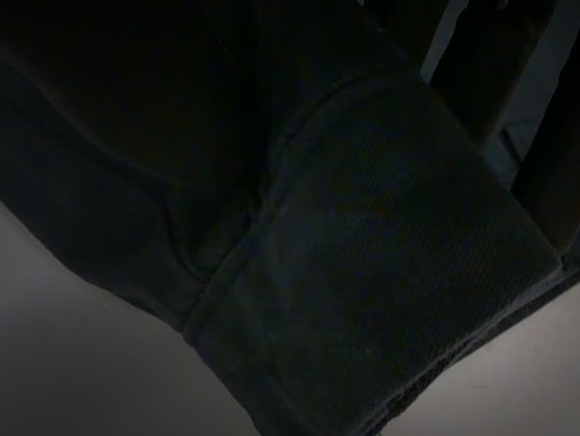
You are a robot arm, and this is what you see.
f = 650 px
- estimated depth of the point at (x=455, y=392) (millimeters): 188
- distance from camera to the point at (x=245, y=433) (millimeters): 161
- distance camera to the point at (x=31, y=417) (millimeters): 149
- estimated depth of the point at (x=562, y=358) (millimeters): 207
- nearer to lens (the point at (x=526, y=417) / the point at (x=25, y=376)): point at (x=25, y=376)
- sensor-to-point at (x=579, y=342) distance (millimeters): 212
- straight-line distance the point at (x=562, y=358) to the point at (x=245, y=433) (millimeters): 112
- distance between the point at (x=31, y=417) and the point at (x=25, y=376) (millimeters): 10
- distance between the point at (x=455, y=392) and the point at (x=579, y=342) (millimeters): 56
